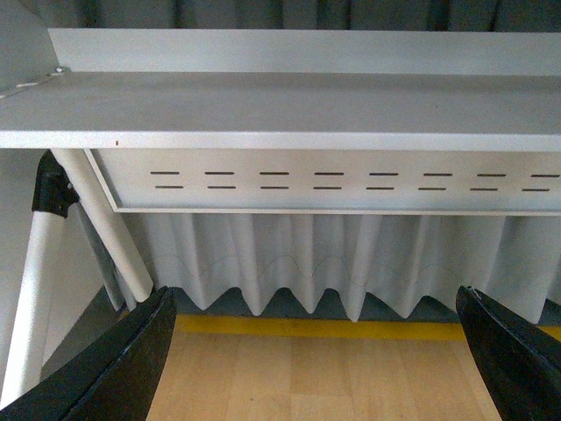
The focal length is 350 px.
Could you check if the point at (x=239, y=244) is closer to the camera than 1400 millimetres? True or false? true
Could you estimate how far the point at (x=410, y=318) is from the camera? roughly 84.5 centimetres
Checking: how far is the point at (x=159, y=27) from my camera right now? roughly 50.7 centimetres
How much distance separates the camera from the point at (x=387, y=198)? roughly 57.7 centimetres
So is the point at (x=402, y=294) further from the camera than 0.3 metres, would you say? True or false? true
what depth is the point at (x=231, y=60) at roughly 51.8 centimetres
